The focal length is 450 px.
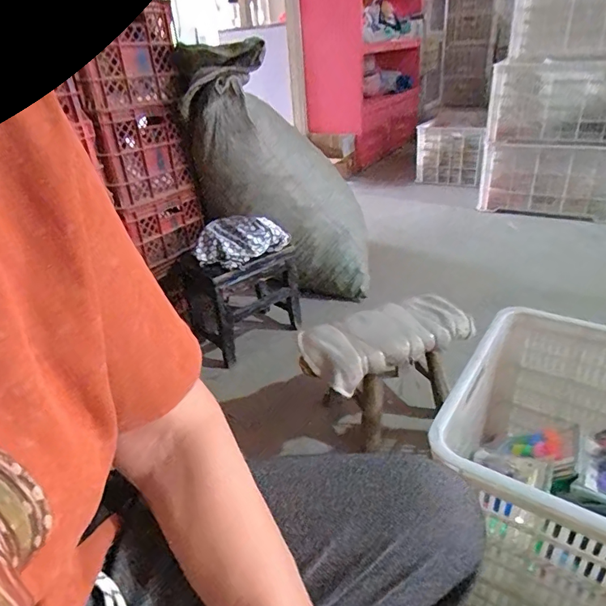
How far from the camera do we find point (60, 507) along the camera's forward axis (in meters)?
0.239

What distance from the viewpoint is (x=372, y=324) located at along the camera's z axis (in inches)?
37.00

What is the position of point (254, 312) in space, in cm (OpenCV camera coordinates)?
(-16.0, 3.1, 146.7)

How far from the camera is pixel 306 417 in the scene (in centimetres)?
111.8

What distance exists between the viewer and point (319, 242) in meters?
1.467

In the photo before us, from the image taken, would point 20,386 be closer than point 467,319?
Yes

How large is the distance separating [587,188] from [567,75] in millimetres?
484

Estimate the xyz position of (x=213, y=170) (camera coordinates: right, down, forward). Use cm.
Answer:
(-26.3, -39.0, 131.6)

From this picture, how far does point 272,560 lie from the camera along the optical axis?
0.318 meters

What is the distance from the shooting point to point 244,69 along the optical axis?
118.2cm

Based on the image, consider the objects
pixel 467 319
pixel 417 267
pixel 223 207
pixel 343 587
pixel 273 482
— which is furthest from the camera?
pixel 417 267

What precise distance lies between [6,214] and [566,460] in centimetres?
84.9

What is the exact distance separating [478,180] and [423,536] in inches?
90.08

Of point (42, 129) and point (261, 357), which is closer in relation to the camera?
point (42, 129)

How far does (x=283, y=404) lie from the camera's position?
1.151 metres

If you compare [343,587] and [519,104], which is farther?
[519,104]

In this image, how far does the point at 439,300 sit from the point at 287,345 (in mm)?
554

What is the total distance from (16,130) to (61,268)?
0.068m

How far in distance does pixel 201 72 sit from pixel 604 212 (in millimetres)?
1653

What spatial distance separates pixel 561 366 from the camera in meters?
0.821

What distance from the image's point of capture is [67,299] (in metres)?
0.240

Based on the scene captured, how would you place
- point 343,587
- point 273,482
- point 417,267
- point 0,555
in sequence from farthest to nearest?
point 417,267 > point 273,482 > point 343,587 > point 0,555

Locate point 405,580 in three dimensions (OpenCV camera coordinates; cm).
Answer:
(8.0, 21.6, 34.9)
